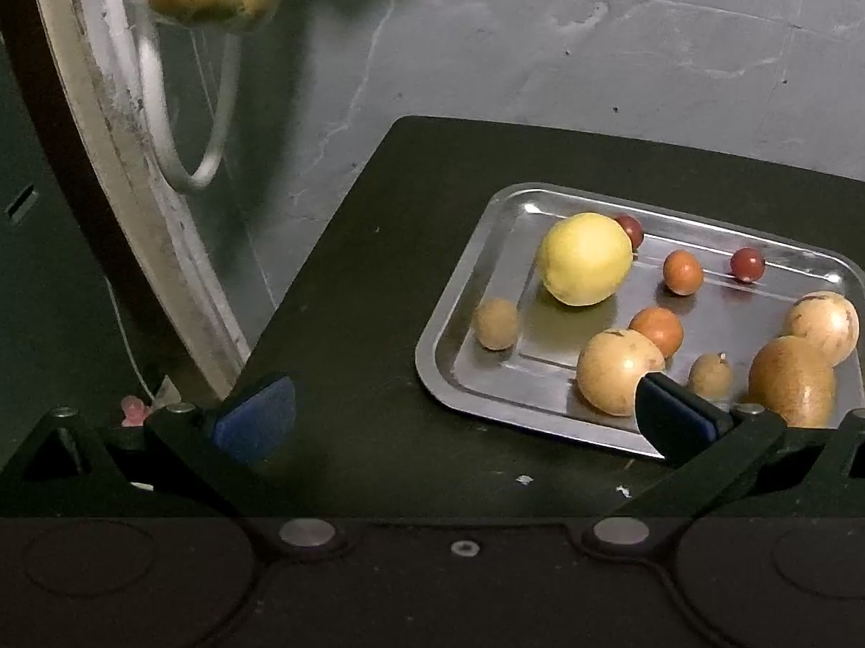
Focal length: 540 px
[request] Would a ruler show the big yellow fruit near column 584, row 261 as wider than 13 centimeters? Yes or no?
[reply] no
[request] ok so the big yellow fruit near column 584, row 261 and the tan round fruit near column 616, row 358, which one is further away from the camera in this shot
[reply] the big yellow fruit
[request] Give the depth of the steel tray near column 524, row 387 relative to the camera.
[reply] approx. 11.3 inches
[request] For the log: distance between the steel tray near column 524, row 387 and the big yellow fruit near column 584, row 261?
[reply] approx. 3.1 inches
